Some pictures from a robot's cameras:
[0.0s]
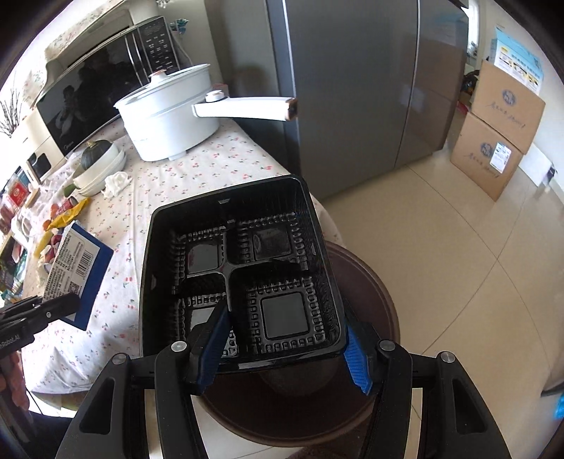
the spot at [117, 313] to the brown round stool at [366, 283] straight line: 32.0 centimeters
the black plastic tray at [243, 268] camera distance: 12.7 centimeters
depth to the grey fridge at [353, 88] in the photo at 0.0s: 37.4 centimeters
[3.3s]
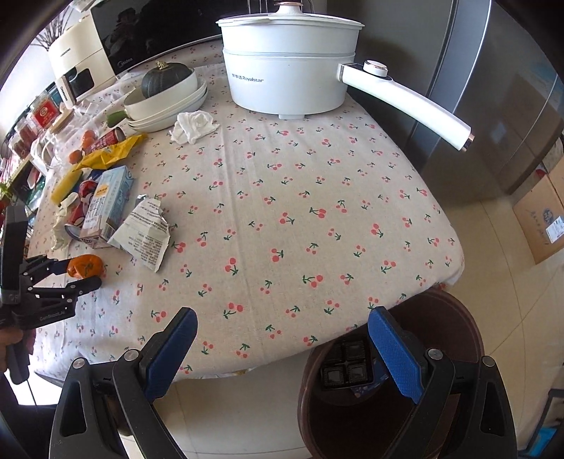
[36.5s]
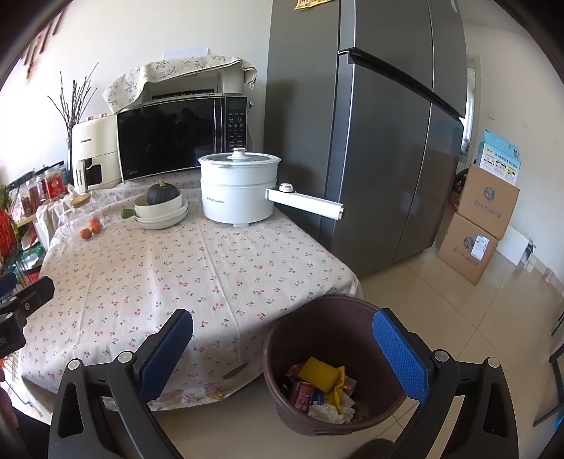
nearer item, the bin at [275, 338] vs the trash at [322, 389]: The bin
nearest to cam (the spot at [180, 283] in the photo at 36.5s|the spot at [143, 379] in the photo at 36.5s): The spot at [143, 379] in the photo at 36.5s
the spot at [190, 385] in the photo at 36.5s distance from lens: 31.0 centimeters
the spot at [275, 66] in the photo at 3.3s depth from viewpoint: 21.6 centimeters
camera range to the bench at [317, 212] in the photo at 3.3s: 22.7 centimeters
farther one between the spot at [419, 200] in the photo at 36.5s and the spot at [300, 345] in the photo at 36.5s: The spot at [419, 200] in the photo at 36.5s
